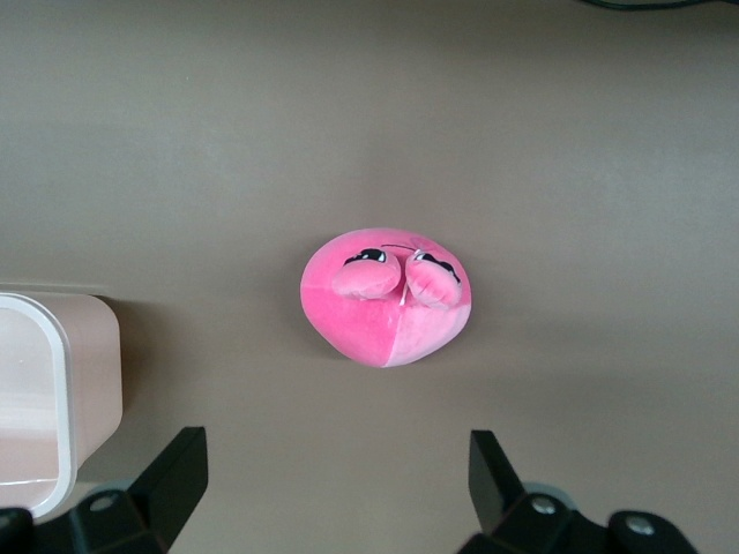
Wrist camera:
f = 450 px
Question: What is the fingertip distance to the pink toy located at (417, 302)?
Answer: 25.7 centimetres

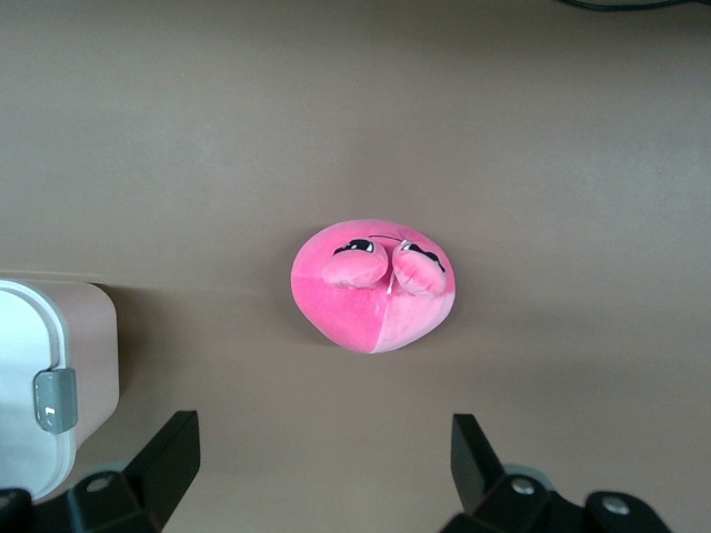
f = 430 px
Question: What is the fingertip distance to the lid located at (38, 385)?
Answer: 40.5 centimetres

